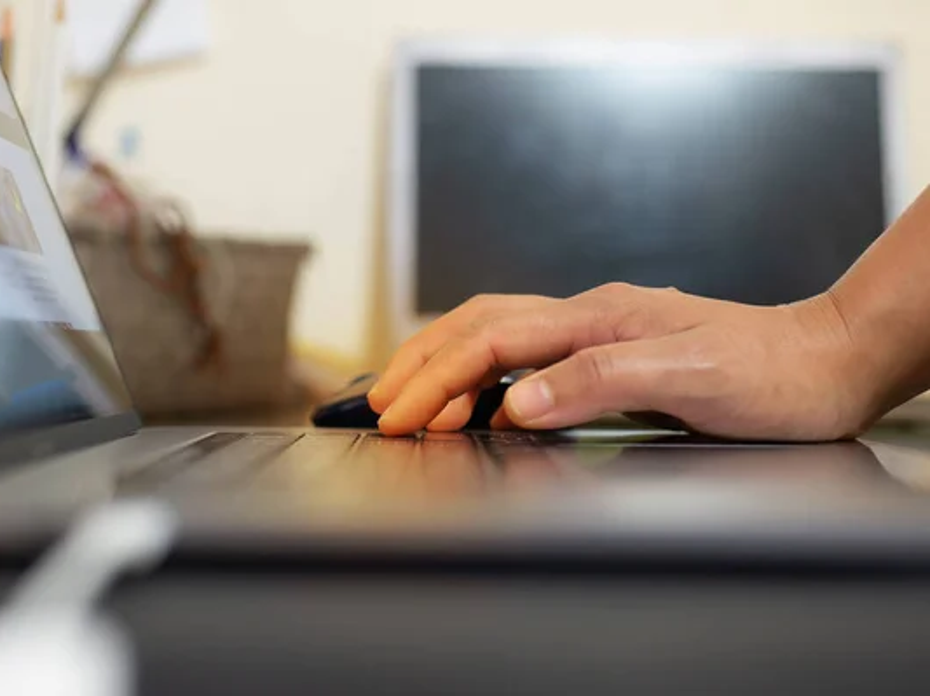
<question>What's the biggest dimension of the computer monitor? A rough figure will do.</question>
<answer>about 41 centimeters</answer>
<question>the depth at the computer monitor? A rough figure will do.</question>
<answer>about 112 centimeters</answer>
